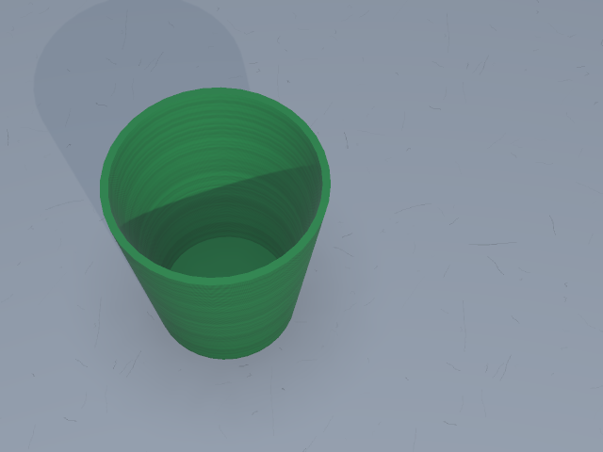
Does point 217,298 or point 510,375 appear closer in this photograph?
point 217,298

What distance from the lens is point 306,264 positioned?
1.661 ft

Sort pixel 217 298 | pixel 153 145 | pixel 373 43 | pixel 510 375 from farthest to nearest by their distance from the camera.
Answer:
pixel 373 43, pixel 510 375, pixel 153 145, pixel 217 298

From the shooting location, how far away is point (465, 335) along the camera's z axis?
22.12 inches

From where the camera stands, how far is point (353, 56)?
0.632 m

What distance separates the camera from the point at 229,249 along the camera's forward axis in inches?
22.72

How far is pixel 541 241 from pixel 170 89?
0.185 meters

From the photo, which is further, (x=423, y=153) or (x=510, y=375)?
(x=423, y=153)

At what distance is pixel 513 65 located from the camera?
2.069 ft

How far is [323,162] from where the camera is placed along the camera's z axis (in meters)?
0.492

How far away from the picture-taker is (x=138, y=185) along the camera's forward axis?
519 millimetres

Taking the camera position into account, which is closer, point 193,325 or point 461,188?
point 193,325

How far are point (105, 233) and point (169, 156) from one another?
74 mm

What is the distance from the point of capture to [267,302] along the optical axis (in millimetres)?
501

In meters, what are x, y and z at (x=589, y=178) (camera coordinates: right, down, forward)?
(0.130, -0.021, 0.600)

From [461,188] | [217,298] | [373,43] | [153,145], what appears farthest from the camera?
[373,43]

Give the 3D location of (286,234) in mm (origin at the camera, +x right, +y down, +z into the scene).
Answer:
(-6, 4, 554)

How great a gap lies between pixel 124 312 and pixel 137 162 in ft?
0.271

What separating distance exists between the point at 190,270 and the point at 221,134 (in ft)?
0.242

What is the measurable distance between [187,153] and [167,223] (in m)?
0.037

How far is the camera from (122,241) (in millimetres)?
476

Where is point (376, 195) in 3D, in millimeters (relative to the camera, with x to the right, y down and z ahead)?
(34, -14, 595)

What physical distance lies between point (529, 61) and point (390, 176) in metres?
0.093
